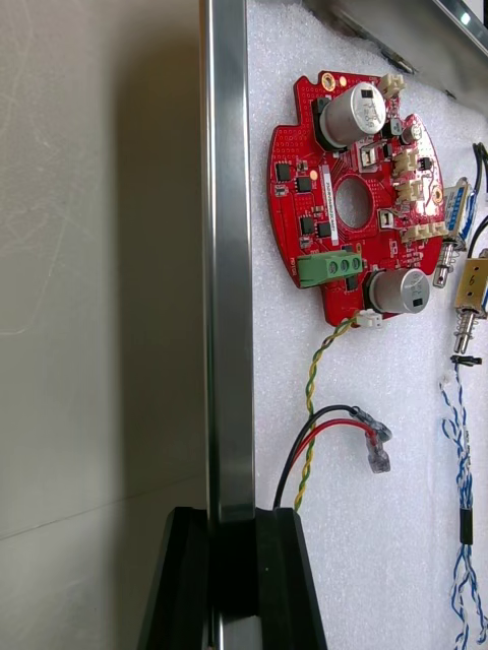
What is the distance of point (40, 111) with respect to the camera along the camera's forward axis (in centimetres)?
10.9

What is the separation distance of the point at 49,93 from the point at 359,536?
0.225 m

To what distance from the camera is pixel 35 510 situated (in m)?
0.111

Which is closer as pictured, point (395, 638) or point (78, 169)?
point (78, 169)

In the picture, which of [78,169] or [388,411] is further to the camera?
[388,411]

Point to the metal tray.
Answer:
(227, 254)

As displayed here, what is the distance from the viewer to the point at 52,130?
11.1 centimetres

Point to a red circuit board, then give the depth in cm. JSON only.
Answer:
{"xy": [351, 193], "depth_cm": 17.2}

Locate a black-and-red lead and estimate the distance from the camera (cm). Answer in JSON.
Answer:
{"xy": [337, 421], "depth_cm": 18.3}

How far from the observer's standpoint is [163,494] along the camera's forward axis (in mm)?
134

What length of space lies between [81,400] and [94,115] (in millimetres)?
84

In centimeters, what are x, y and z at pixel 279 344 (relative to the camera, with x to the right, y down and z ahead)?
(1.8, 0.8, 16.7)

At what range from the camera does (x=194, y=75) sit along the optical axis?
0.136 meters

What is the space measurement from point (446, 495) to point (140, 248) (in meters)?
0.235

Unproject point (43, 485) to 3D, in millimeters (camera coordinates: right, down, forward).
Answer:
(-54, 46, 112)

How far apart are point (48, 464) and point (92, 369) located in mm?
29

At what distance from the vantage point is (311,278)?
15.7cm

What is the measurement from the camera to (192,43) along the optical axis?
0.443ft

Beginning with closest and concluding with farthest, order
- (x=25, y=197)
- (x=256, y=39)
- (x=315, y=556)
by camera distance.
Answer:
(x=25, y=197) < (x=256, y=39) < (x=315, y=556)

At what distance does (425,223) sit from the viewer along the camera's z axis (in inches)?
7.43
